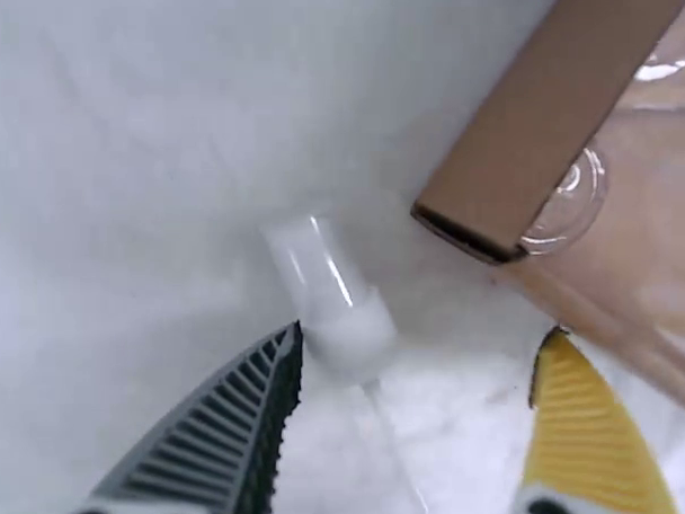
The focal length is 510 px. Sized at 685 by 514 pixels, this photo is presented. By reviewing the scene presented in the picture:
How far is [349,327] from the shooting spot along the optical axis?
13.4 centimetres

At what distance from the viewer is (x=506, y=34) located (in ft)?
0.47

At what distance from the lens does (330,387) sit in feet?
0.51

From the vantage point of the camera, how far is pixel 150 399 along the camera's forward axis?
0.469 feet

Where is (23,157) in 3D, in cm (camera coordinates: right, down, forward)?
(-7.7, -2.4, 12.4)

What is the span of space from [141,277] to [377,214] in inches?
2.64

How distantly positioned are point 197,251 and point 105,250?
0.076 ft

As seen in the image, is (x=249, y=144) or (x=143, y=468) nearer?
(x=143, y=468)

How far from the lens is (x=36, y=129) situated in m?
0.12

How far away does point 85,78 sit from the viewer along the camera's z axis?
0.406ft

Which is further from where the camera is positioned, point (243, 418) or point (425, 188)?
point (425, 188)

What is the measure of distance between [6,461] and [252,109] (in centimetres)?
11.7

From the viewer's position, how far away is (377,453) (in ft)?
0.53

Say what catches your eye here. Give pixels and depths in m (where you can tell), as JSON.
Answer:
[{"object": "cardboard box", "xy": [535, 135]}, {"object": "table", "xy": [119, 157], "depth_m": 0.129}]

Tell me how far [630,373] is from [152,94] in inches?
6.82

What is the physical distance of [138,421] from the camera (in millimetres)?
143

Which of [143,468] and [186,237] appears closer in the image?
[143,468]

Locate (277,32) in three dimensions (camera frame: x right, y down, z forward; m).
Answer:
(-0.017, -0.057, 0.131)
